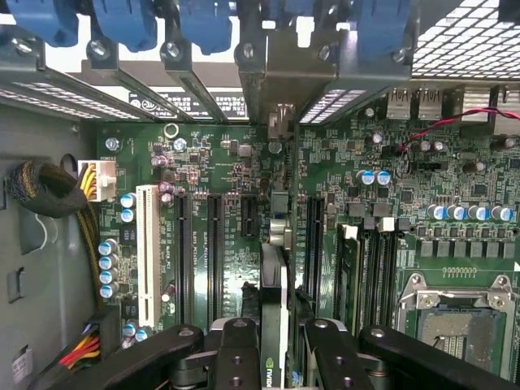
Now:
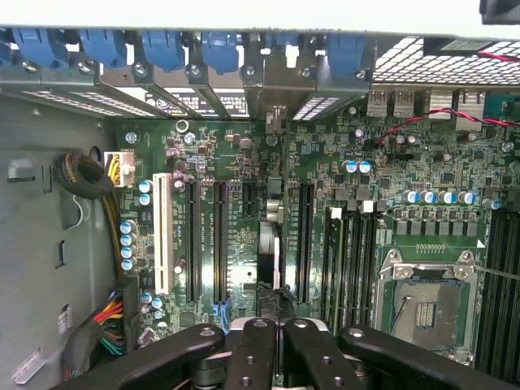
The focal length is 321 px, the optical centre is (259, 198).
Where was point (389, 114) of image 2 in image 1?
[412, 117]
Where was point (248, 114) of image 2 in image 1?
[247, 117]
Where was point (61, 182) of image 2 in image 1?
[16, 197]
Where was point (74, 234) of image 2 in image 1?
[38, 258]
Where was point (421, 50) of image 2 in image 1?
[472, 27]
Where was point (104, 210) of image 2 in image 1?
[80, 228]
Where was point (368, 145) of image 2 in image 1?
[387, 152]
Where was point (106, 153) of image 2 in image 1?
[80, 162]
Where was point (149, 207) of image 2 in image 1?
[132, 224]
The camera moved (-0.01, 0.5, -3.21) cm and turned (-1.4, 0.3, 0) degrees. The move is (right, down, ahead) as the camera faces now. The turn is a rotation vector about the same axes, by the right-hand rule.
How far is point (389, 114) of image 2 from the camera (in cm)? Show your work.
In image 1: (412, 117)
Lens distortion: small
Corrected for the turn = (412, 117) rotated by (1.4, -0.3, 0) degrees = (411, 109)
Disparity in x = 411 - 389 = 22 px
Pixels from centre = 411 - 259 = 152 px
Depth = (focal length · move right - pixels from centre · move ahead) / disparity = (321 · (-0.01) - 152 · (-3.21)) / 22 = (-3.21 - (-487.92)) / 22 = 484.71 / 22 = 22.0 cm
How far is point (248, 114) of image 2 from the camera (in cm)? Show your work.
In image 1: (247, 117)
Lens distortion: small
Corrected for the turn = (247, 117) rotated by (1.4, -0.3, 0) degrees = (245, 109)
Disparity in y = 109 - 114 = -5 px, too small to triangulate
Estimated depth ≈ 20.2 cm
